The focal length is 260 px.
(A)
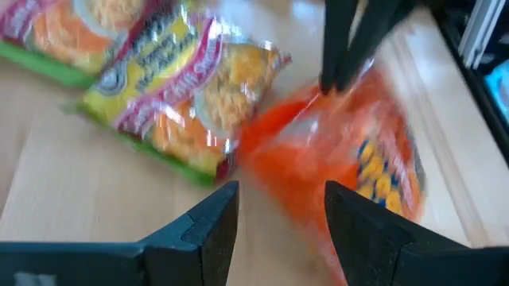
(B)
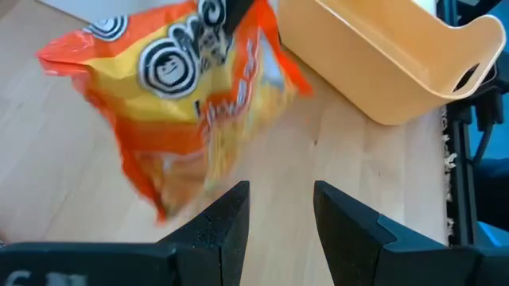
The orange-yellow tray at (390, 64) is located 0.160 meters from the end effector's fingertips.
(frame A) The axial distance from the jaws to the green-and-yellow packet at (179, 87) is 0.076 meters.
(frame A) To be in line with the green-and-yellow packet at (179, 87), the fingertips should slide 0.062 meters to the left.
